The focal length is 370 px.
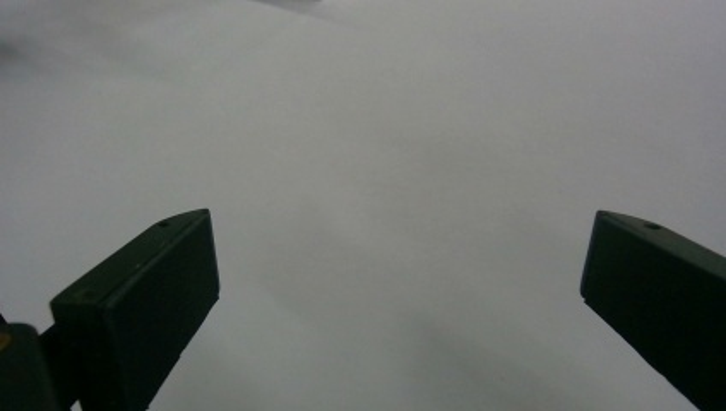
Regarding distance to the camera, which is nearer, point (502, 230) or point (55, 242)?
point (502, 230)

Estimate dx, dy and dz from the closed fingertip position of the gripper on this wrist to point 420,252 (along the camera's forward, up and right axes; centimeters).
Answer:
(6.1, -1.6, 1.8)

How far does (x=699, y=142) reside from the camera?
0.592 ft

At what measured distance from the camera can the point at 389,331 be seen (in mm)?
157

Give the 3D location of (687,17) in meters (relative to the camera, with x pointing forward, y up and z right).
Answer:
(0.229, 0.116, 0.201)

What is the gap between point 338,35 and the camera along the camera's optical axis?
27.0 cm

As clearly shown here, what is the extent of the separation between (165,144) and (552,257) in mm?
228

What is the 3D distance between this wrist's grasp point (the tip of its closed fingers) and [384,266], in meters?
0.064

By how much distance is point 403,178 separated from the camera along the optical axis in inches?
7.67

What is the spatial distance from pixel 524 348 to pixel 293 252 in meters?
0.110

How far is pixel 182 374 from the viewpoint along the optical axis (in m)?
0.159

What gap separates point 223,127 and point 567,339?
216 millimetres

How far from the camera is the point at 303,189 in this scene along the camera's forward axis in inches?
7.90

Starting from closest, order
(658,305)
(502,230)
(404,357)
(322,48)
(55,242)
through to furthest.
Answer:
(658,305), (404,357), (502,230), (55,242), (322,48)

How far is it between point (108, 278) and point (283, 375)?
0.109 metres

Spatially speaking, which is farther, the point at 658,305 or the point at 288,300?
the point at 288,300

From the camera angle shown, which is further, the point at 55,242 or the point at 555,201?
the point at 55,242

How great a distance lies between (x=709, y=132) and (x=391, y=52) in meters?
0.180

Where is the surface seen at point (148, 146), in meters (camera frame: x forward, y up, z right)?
(0.235, 0.037, -0.136)

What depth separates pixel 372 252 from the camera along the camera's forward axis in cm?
17.7

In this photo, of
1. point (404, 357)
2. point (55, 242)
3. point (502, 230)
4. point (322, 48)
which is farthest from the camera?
point (322, 48)

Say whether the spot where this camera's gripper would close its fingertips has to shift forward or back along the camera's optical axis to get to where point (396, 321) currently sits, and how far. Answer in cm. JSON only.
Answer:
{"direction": "forward", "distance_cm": 4.7}

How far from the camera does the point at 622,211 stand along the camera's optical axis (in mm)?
169

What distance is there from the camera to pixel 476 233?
0.174 meters

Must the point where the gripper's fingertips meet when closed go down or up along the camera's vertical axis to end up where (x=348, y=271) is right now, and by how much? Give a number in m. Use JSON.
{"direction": "down", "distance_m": 0.024}

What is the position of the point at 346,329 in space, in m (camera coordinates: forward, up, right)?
(0.160, -0.054, -0.007)

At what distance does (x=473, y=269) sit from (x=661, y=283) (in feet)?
0.312
